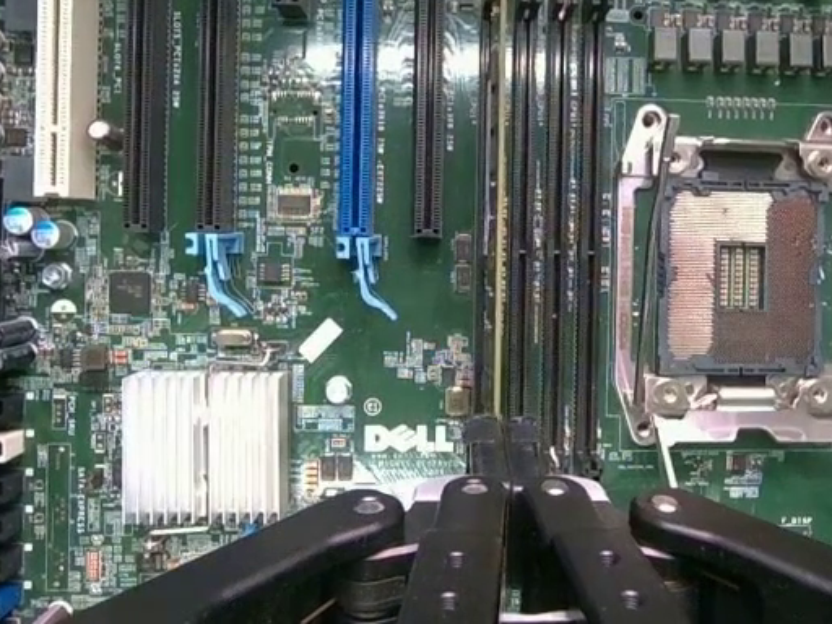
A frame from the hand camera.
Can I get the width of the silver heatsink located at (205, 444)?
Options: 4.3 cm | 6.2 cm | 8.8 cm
4.3 cm
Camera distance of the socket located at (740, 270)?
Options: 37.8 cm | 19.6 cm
19.6 cm
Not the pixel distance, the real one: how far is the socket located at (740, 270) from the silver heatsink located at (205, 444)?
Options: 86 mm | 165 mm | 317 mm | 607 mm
165 mm
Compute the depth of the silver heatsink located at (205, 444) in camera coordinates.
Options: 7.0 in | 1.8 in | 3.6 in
7.0 in
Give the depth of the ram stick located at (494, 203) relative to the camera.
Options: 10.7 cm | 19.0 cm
19.0 cm
